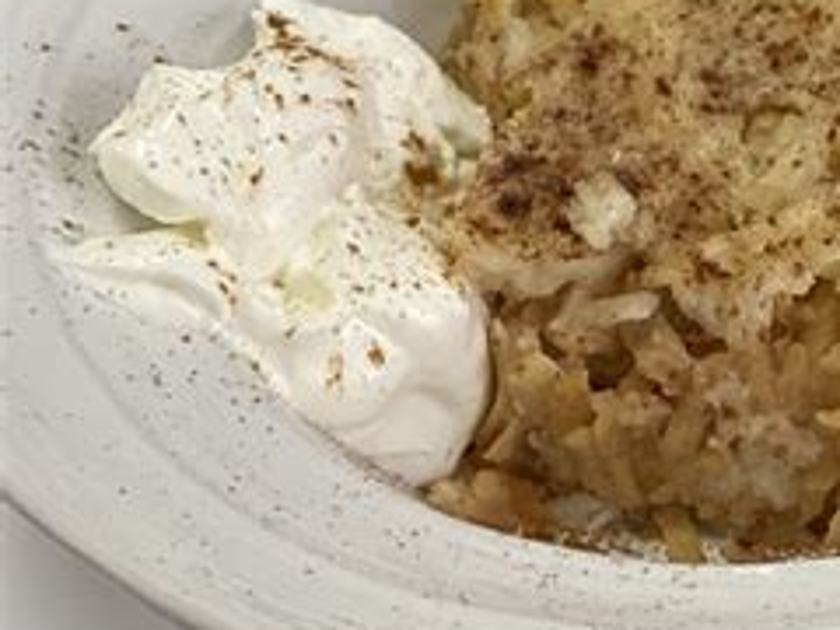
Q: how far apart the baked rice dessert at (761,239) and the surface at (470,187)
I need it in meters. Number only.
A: 0.048
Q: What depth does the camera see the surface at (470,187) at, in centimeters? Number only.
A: 58.6
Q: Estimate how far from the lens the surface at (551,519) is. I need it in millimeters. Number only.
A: 579
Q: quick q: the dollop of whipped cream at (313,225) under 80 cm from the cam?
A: Yes.
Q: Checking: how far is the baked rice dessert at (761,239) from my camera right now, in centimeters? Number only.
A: 56.7
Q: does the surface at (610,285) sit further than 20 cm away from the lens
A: Yes.
